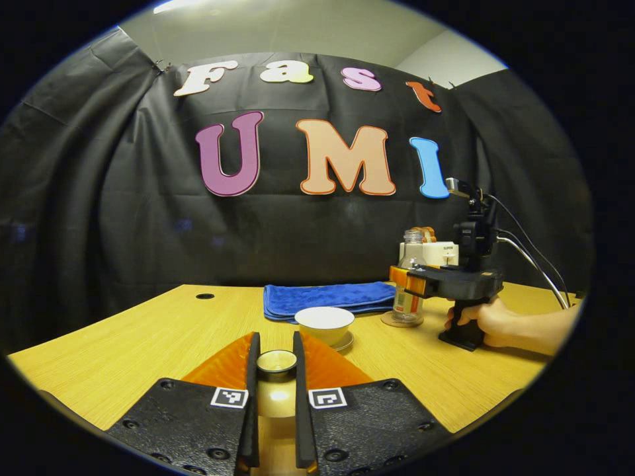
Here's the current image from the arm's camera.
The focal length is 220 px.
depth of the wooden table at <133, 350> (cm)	16.8
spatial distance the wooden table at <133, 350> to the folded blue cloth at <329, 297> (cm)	39.4
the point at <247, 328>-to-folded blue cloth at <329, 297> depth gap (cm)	11.9
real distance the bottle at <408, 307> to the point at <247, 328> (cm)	29.1
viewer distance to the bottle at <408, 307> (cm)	33.7
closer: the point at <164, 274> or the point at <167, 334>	point at <167, 334>
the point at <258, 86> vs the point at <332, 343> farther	point at <258, 86>
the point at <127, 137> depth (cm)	46.4
